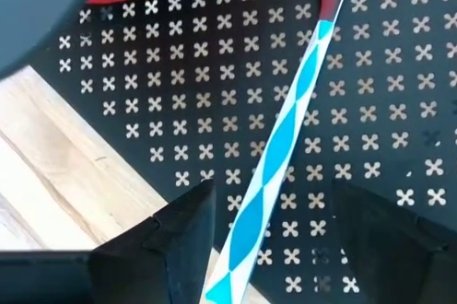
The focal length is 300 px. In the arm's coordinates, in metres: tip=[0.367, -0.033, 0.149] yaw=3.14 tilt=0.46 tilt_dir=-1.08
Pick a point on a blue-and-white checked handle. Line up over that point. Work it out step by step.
Blue-and-white checked handle: at (272, 168)
Going straight down, the gripper lands at: (275, 187)
Offset right in the image ≈ -0.002 m
Offset up in the image ≈ 0.007 m
Image right, in the arm's axes = (cos(yaw), sin(yaw)) = (cos(3.14), sin(3.14)) = (-1.000, 0.002)
Image up, in the arm's axes = (-sin(yaw), cos(yaw)) = (-0.002, -1.000)
Move = offset right × image right + offset up × image up = -0.002 × (-1.000, 0.002) + 0.007 × (-0.002, -1.000) = (0.002, -0.007) m
Goal = tip + move = (0.367, -0.033) + (0.002, -0.007) = (0.369, -0.040) m
Length of the move = √(0.002² + (-0.007)²) = 0.007 m
Lined up before moving (within 0.02 m)? 0.007 < 0.02, so yes
